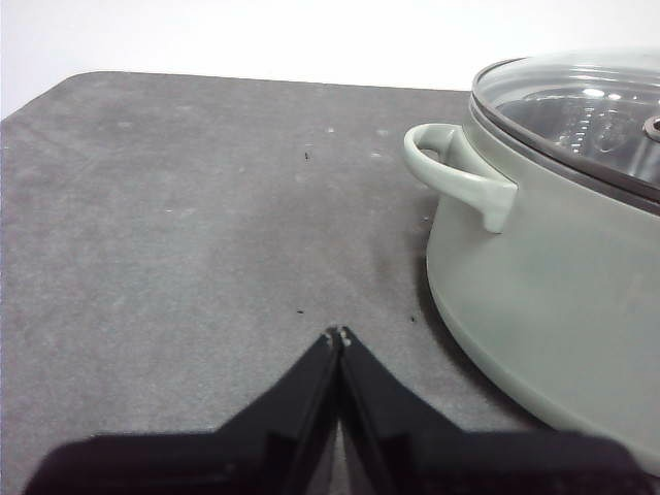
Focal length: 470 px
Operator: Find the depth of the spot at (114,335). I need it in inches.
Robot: 10.9 in.
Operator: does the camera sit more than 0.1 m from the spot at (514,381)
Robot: Yes.
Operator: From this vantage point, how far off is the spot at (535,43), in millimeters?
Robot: 722 mm.
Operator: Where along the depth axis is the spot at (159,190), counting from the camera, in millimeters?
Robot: 421 mm.
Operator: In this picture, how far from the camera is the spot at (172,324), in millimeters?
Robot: 286 mm.
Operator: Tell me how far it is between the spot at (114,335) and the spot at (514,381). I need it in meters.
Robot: 0.222 m.
